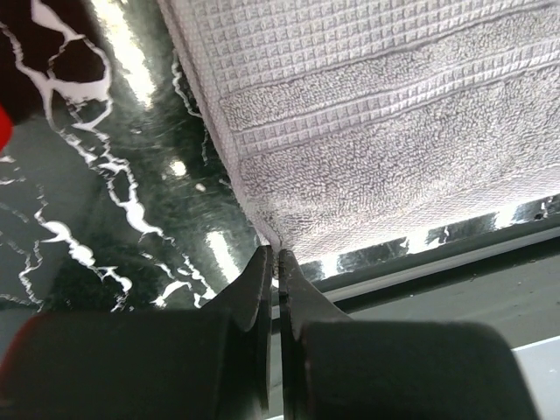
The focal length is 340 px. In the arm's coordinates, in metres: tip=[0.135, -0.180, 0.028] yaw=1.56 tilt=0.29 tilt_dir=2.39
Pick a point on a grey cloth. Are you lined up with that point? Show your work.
Grey cloth: pixel (368, 122)
Going straight down, the gripper lands at: (269, 228)
Error right in the image ≈ 0.039 m
Error up in the image ≈ 0.053 m
Image right, in the arm's axes = (cos(yaw), sin(yaw)) = (cos(1.56), sin(1.56)) = (0.011, 1.000)
Image up, in the arm's axes = (-sin(yaw), cos(yaw)) = (-1.000, 0.011)
Move = error right * image right + error up * image up = 0.039 * (0.011, 1.000) + 0.053 * (-1.000, 0.011) = (-0.053, 0.040) m
New position = tip + move = (0.135, -0.180) + (-0.053, 0.040) = (0.082, -0.140) m
Length of the move = sqrt((-0.053)^2 + 0.040^2) = 0.066 m
Lined up (within 0.02 m)? 0.066 >= 0.02, so no
